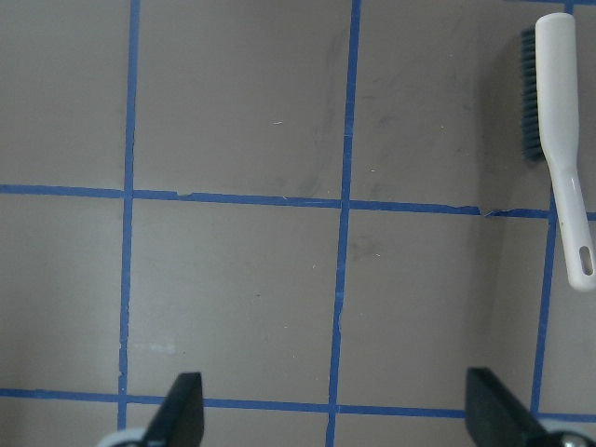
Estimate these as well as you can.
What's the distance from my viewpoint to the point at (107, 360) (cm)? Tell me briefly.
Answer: From where the picture was taken, the point at (107, 360) is about 49.9 cm away.
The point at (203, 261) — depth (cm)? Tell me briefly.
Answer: From the lens, the point at (203, 261) is about 49.2 cm away.
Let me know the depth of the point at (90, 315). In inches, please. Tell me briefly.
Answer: From the lens, the point at (90, 315) is about 19.5 in away.
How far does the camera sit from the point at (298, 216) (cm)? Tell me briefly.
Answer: Looking through the camera, the point at (298, 216) is about 48.8 cm away.
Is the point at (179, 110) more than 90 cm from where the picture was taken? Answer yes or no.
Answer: No
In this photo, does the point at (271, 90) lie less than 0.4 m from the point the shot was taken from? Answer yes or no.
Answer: No
